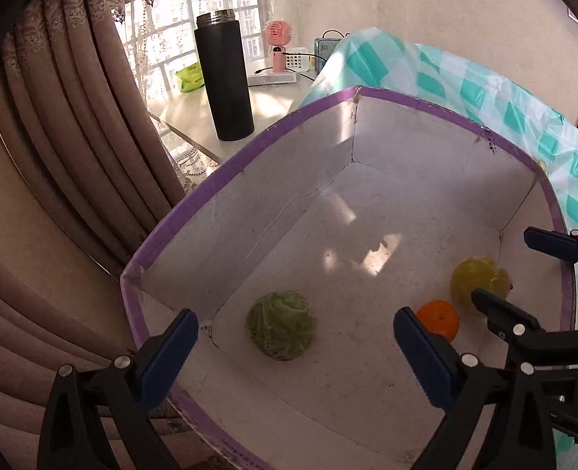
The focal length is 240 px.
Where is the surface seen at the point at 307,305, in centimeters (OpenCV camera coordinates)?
(1.4, 5.6, 18.5)

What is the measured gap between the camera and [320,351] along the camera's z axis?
185 mm

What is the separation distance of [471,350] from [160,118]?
2.433 ft

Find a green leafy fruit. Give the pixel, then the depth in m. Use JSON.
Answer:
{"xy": [282, 325], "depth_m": 0.172}

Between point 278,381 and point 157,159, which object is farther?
point 157,159

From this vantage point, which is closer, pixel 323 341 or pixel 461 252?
pixel 323 341

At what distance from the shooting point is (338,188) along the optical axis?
11.63 inches

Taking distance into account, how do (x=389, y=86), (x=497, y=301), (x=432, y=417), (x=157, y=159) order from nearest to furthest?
(x=497, y=301) → (x=432, y=417) → (x=389, y=86) → (x=157, y=159)

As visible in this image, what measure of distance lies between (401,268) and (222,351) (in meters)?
0.190

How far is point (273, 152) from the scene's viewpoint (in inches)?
7.70

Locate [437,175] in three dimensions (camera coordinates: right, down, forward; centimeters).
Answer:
(18.8, -7.8, 25.6)

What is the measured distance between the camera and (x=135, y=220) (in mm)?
594

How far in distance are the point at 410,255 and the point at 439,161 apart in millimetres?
127

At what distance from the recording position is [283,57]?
57.5 cm

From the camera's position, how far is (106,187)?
472 millimetres

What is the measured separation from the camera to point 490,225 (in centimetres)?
23.3

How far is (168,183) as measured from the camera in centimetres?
63.1

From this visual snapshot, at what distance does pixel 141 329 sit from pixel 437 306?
0.208m

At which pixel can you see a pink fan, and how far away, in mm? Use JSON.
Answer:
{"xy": [276, 47], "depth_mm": 548}

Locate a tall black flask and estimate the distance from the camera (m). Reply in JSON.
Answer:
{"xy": [224, 74], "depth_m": 0.275}
